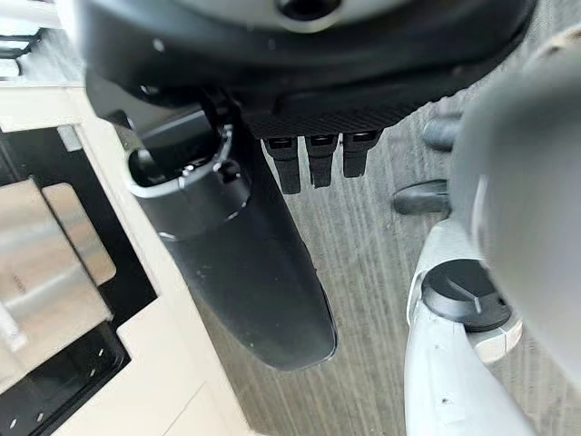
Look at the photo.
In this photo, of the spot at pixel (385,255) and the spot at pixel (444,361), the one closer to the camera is the spot at pixel (444,361).
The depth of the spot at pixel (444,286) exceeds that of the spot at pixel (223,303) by 0.23 metres.
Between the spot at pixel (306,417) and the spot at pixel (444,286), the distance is 1.00 metres.
